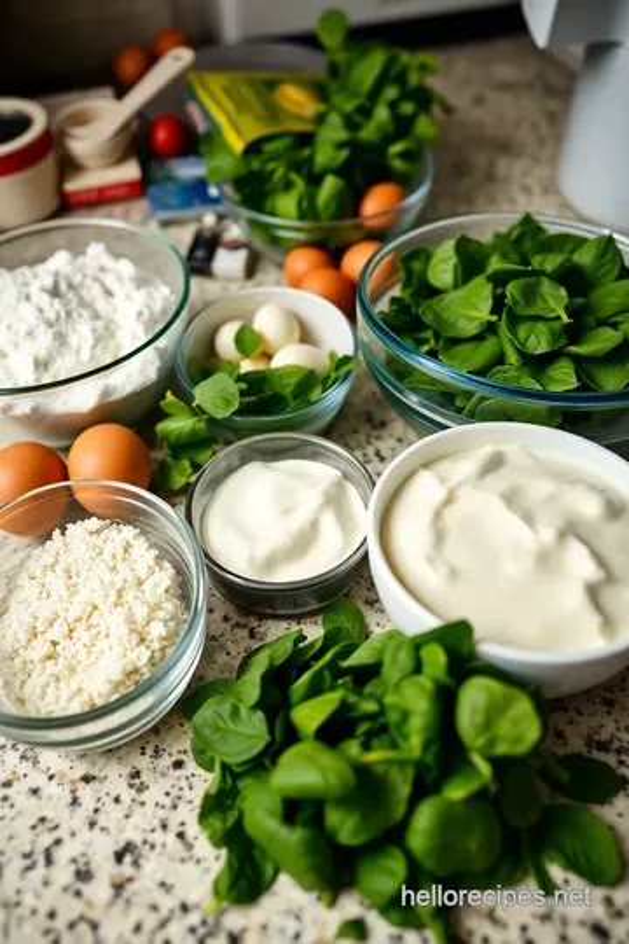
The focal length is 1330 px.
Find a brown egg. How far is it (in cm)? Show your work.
Pixel: (107, 464)
Opposite edges: (91, 511), (123, 427)
Apparent size = √((123 - 91)² + (511 - 427)²) = 90 px
Actual size ≈ 5.0 cm
Distance = focal length · actual size / apparent size = 1330 · 5.0 / 90 = 73.9 cm
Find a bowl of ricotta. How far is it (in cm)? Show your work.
Pixel: (282, 521)
Opposite edges: (262, 612), (299, 434)
Apparent size = √((299 - 262)² + (612 - 434)²) = 182 px
Actual size ≈ 9.9 cm
Distance = focal length · actual size / apparent size = 1330 · 9.9 / 182 = 72.3 cm
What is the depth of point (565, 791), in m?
0.646
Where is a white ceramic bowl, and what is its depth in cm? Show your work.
Pixel: (313, 333)
Opposite edges: (182, 336), (352, 373)
Apparent size = √((352 - 182)² + (373 - 336)²) = 174 px
Actual size ≈ 10.8 cm
Distance = focal length · actual size / apparent size = 1330 · 10.8 / 174 = 82.6 cm
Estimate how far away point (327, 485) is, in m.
0.733
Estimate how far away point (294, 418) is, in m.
0.766
